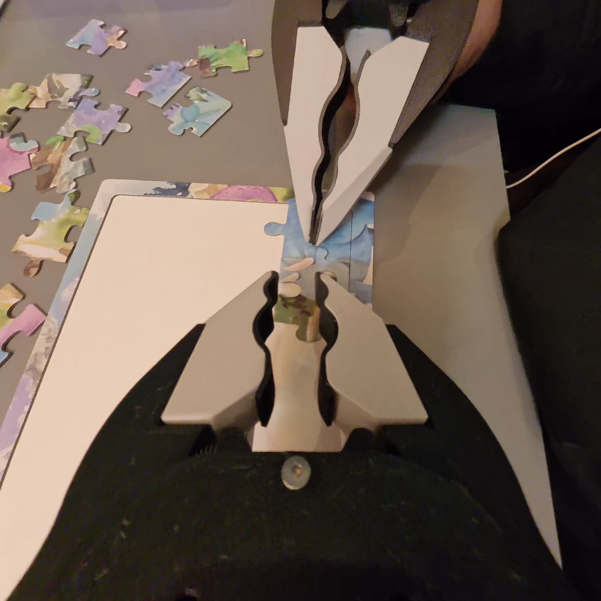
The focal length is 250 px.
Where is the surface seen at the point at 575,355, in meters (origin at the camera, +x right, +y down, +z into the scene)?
(0.134, 0.027, 0.123)

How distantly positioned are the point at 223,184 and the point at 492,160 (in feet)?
0.680

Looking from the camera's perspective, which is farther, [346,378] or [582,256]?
[582,256]

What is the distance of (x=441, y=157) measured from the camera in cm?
19.6

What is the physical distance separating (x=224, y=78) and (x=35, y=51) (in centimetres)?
21.0

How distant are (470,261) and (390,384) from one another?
5.50 inches

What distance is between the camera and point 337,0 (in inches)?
4.48

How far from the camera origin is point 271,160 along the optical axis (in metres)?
0.203

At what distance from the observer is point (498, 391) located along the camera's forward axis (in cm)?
14.4

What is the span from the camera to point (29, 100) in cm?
23.6

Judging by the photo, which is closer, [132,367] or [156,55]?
[132,367]

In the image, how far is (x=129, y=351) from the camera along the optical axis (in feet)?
0.530

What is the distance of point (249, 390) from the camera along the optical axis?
70mm

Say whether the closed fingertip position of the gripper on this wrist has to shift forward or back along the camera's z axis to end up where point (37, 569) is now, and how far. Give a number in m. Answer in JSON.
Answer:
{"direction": "back", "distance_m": 0.111}

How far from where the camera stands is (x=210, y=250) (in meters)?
0.181

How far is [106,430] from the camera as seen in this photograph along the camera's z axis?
0.061m

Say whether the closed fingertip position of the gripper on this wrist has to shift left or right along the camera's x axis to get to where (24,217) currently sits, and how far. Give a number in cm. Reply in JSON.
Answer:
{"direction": "left", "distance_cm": 21.8}

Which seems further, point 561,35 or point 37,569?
point 561,35

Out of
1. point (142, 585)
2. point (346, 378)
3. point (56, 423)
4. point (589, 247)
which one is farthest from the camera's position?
point (56, 423)

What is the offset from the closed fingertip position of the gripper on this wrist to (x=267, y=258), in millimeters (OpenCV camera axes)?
(-23, -15, 24)

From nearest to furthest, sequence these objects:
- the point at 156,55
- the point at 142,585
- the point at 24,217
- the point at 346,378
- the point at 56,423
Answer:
the point at 142,585 → the point at 346,378 → the point at 56,423 → the point at 24,217 → the point at 156,55

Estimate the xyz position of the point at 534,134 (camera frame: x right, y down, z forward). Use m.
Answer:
(0.200, -0.142, 0.216)

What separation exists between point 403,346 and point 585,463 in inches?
4.56

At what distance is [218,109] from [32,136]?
0.554 ft

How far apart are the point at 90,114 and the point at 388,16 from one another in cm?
25.8

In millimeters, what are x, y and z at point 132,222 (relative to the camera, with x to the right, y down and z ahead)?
(-128, -60, 191)

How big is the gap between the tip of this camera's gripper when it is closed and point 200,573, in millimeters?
128
